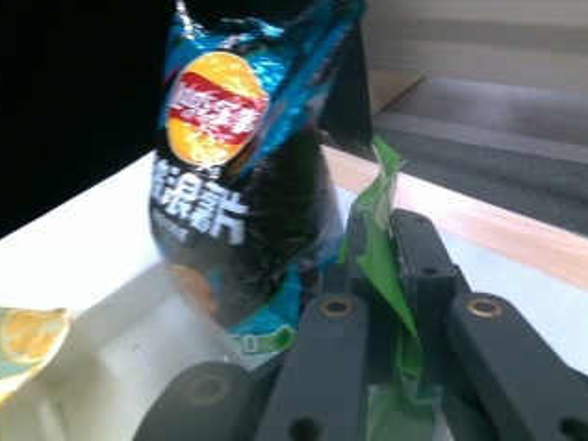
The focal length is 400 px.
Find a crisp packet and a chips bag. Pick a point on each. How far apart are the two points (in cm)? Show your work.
Crisp packet: at (10, 338), depth ≈ 23.0 cm
Chips bag: at (245, 214), depth ≈ 16.7 cm
Gap in the image plane ≈ 16.8 cm
Depth gap = 23.0 − 16.7 = 6.3 cm
Distance = √(gap in the image plane² + depth gap²) = √(16.8² + 6.3²) = 17.9 cm
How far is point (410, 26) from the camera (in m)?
1.473
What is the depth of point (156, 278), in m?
0.308
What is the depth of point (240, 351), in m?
0.204
